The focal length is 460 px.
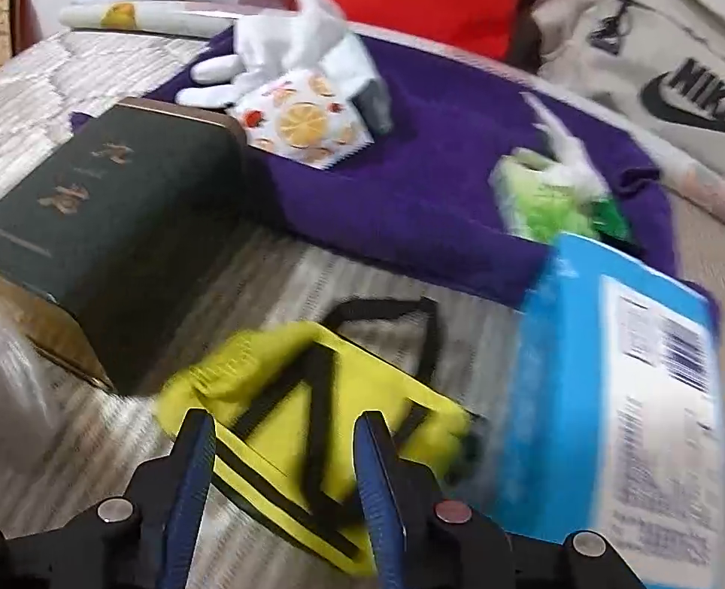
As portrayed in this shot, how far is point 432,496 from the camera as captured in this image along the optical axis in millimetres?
89

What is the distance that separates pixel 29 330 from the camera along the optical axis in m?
0.15

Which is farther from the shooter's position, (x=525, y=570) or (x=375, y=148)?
(x=375, y=148)

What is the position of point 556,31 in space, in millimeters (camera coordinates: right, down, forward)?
(201, -252, 374)

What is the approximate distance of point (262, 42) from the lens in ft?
0.83

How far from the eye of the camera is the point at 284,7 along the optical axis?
16.97 inches

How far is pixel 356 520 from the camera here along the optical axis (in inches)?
5.60

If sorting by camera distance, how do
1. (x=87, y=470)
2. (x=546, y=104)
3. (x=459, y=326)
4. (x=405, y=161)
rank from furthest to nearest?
(x=546, y=104) → (x=405, y=161) → (x=459, y=326) → (x=87, y=470)

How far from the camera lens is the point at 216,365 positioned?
0.537 ft

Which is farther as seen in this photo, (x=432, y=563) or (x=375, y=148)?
(x=375, y=148)

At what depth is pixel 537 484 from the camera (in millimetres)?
125

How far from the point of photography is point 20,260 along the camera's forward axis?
0.13 metres

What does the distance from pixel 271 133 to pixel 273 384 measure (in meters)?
0.15

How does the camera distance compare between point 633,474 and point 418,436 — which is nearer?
point 633,474

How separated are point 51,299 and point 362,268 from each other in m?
0.15

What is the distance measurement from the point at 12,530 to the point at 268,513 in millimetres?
104

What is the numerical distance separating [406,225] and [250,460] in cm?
12.2

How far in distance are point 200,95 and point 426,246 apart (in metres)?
0.17

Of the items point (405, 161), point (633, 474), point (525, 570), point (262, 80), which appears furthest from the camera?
point (405, 161)

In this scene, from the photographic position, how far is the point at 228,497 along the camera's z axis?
0.491ft

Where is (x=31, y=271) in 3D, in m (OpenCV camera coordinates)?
(-0.108, -0.009, 0.125)

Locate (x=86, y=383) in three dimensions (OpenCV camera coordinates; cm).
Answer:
(-11.6, 3.8, 16.8)

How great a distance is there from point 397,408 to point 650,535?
0.10 metres
